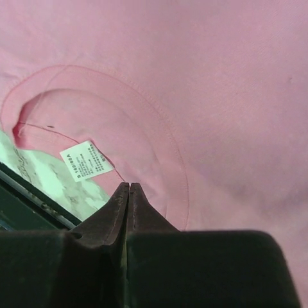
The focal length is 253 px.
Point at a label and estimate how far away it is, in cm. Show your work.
Location: (86, 161)
Endpoints: (79, 143), (94, 177)
Size in pixels = √((94 − 79)² + (177 − 143)²) = 37 px
Real size ≈ 3.1 cm
Distance = focal length × real size / size in pixels = 253 × 3.1 / 37 = 21.2 cm
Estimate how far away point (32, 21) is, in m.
0.18
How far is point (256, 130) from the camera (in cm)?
15.4
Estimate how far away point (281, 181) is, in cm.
15.9
